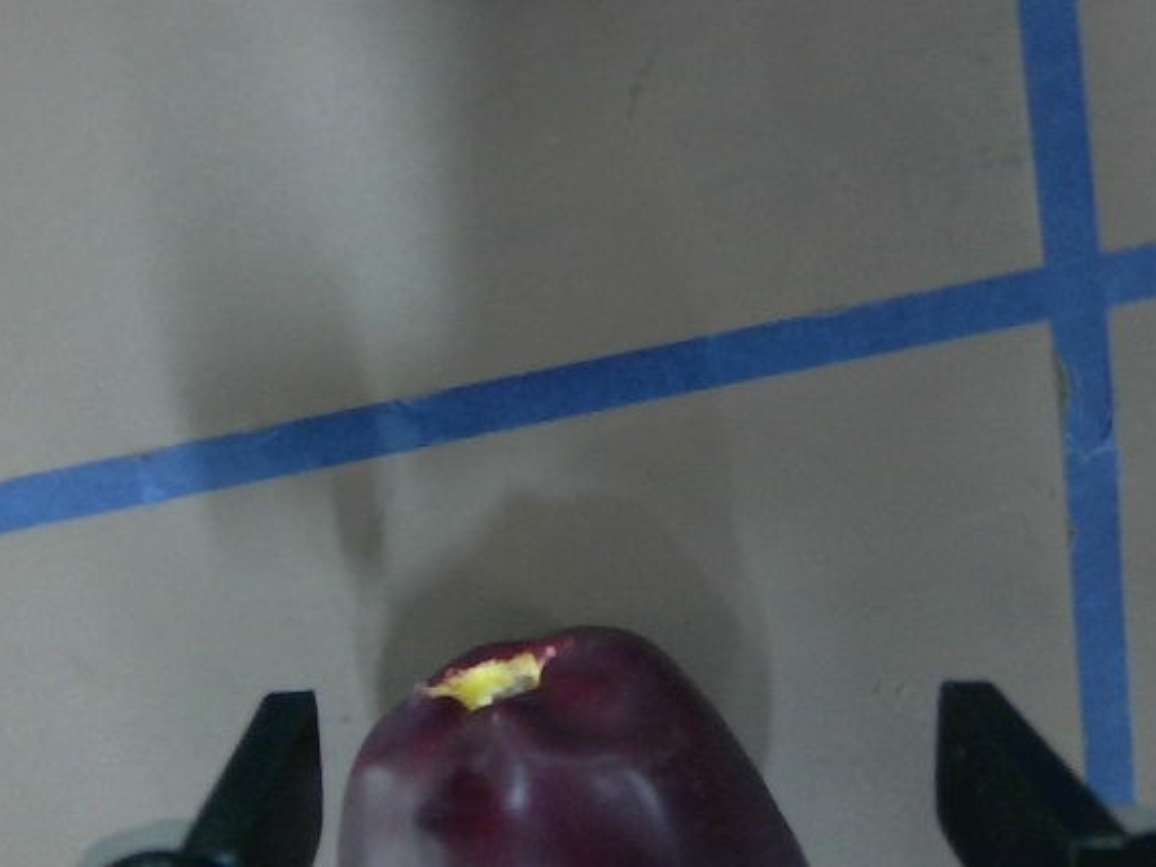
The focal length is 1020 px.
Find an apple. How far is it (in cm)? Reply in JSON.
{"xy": [568, 747], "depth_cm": 16.1}
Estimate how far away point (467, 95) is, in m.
0.17
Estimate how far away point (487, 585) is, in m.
0.19
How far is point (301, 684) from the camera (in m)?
0.19
